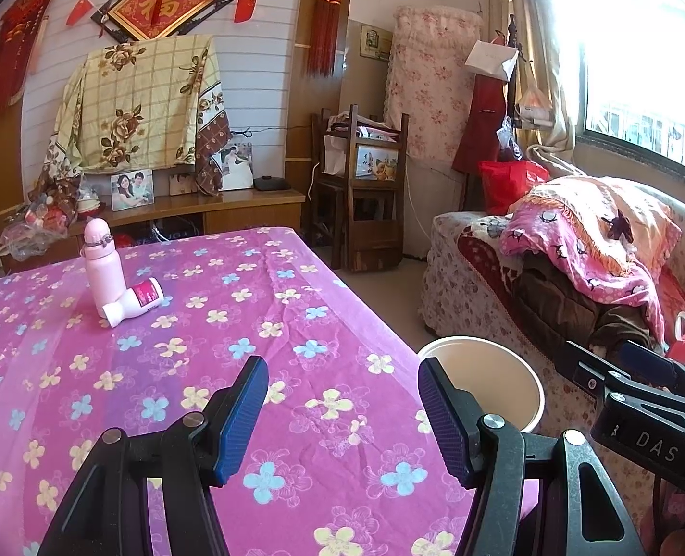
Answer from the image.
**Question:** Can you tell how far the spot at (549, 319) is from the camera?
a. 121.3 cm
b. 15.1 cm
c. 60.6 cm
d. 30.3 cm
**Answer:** c

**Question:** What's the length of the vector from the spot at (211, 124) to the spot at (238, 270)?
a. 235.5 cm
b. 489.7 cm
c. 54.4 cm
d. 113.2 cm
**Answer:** d

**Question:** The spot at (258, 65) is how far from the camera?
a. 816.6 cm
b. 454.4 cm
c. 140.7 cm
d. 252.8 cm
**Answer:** c

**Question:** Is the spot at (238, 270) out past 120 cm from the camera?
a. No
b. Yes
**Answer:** a

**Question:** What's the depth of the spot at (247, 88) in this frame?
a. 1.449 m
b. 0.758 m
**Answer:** a

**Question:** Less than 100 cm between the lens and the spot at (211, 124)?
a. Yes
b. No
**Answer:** b

